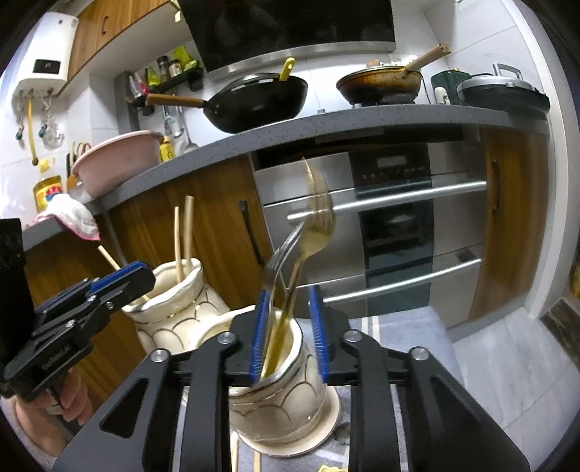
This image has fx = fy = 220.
Could you estimate how far pixel <427, 78> is from the camera?
~722mm
Work out how far pixel <159, 74> is from the camera's viewpoint.
~713mm
Find the depth of pixel <346, 159>.
~431mm
depth check: pixel <194, 363> beyond pixel <419, 329>?
no
Please compute the straight-line distance between pixel <346, 159> and pixel <419, 329>.
~344mm
is pixel <257, 426> behind pixel <318, 132> depth-wise
no
Find the real distance, not the image one, between pixel <427, 78> and pixel <318, 132>.
~909mm
